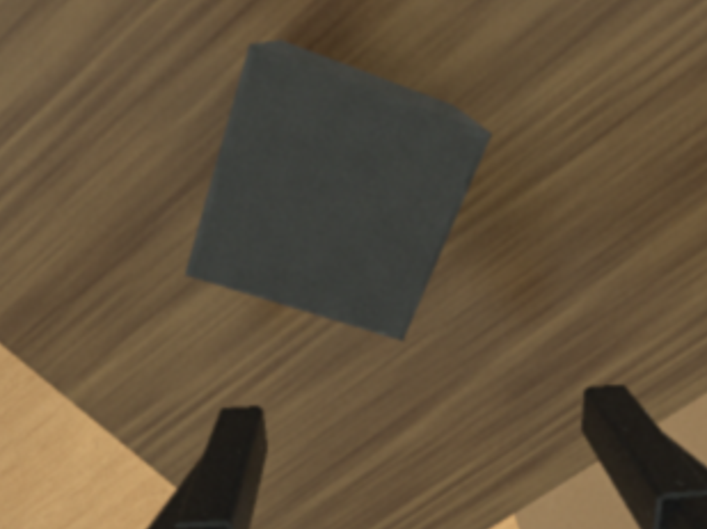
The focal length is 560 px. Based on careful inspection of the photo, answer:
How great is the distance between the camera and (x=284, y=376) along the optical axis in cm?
14.4

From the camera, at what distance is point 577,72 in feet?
0.375

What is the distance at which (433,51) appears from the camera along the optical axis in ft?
0.370

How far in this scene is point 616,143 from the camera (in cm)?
12.0

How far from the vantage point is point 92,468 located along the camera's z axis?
1.098 m

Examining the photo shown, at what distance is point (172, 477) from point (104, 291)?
5.6cm

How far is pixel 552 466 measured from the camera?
0.156m

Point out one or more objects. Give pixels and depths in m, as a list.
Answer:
- block (332, 188): 0.085 m

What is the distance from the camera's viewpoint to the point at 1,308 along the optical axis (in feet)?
0.448

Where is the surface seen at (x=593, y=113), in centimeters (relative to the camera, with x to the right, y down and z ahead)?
(5.3, -3.3, 11.8)

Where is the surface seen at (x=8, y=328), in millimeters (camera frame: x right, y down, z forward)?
(-83, 15, 139)

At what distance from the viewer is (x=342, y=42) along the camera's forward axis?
0.112m
